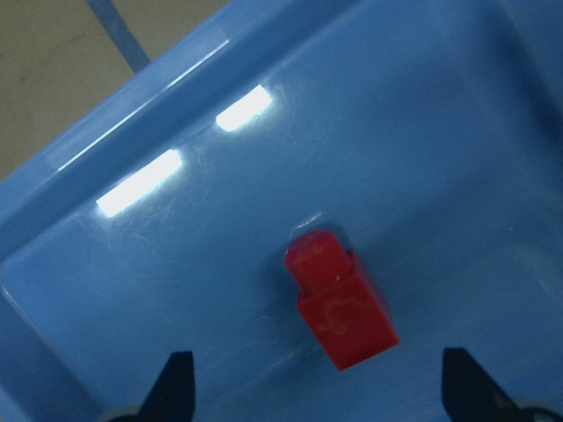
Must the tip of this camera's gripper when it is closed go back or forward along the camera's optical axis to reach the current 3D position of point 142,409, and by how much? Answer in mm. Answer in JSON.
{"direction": "back", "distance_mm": 49}

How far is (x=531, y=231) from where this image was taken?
0.193m

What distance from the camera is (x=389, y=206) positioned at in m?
0.197

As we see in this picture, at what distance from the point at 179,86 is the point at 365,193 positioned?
0.097 m

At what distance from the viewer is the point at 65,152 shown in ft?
0.572

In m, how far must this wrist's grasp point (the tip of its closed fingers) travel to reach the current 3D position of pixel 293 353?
0.064

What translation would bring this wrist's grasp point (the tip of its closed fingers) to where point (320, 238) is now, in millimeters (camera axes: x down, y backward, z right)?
(-46, -23, 4)

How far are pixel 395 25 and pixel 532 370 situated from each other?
185 millimetres

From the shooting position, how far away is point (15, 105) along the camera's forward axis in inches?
7.89

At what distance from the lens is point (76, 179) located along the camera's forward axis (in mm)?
187

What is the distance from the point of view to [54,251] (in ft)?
0.713

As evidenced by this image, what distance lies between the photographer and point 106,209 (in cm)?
20.9

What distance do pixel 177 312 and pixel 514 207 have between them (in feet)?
0.581

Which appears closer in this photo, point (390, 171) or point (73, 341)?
point (390, 171)

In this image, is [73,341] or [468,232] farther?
[73,341]

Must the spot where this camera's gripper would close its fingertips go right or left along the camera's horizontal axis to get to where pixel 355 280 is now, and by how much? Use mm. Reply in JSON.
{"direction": "right", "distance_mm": 19}

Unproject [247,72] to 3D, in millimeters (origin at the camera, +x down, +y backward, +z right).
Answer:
(-62, -181, -16)

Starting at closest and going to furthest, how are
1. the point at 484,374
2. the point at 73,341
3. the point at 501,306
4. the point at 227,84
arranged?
the point at 484,374
the point at 227,84
the point at 501,306
the point at 73,341

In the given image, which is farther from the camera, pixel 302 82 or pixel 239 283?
pixel 239 283

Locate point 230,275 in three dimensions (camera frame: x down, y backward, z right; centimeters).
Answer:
(3.3, -21.3, -2.8)

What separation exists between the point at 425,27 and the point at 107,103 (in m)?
0.138

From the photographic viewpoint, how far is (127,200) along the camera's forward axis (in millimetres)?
207

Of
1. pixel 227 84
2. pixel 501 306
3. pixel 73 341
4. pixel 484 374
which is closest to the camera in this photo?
pixel 484 374

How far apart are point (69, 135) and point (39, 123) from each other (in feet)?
0.143

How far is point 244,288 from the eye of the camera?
21.4cm

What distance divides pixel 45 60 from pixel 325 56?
0.133 metres

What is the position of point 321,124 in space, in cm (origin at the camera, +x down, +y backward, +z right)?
(-4.1, -19.0, 1.7)
